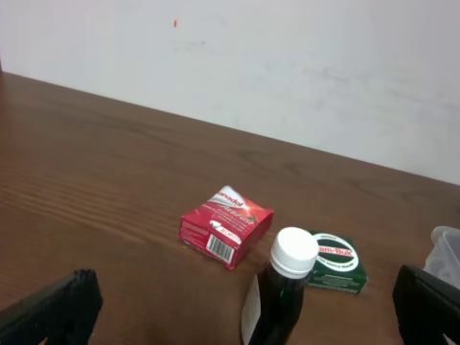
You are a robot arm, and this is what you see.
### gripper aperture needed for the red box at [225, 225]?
approximately 74 mm

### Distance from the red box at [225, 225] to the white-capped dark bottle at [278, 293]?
approximately 118 mm

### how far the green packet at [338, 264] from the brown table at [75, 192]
approximately 311 mm

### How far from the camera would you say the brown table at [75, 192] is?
approximately 370 mm

